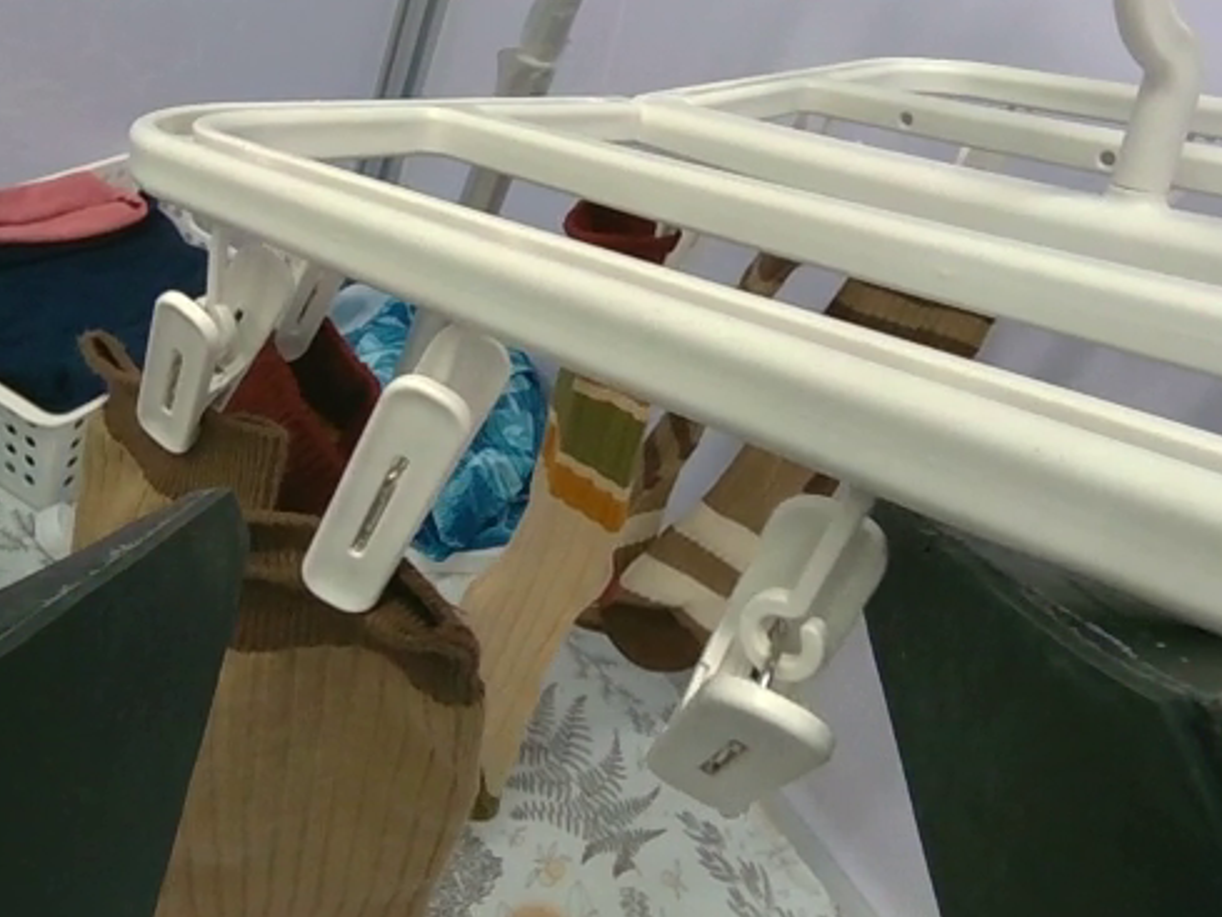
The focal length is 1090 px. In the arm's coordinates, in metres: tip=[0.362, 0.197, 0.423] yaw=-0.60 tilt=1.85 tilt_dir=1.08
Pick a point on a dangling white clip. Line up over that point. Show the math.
Dangling white clip: at (740, 743)
Going straight down, the gripper lands at: (544, 507)
Offset right in the image: about 0.030 m
Offset up in the image: about -0.024 m
Image right, in the arm's axes = (cos(yaw), sin(yaw)) = (cos(-0.60), sin(-0.60)) = (0.825, -0.565)
Image up, in the arm's axes = (-sin(yaw), cos(yaw)) = (0.565, 0.825)
Move = offset right * image right + offset up * image up = 0.030 * (0.825, -0.565) + (-0.024) * (0.565, 0.825) = (0.011, -0.037) m
Target = tip + move = (0.362, 0.197) + (0.011, -0.037) = (0.373, 0.160) m
Length of the move = sqrt(0.011^2 + (-0.037)^2) = 0.039 m
Already lined up (within 0.02 m)? 0.039 >= 0.02, so no
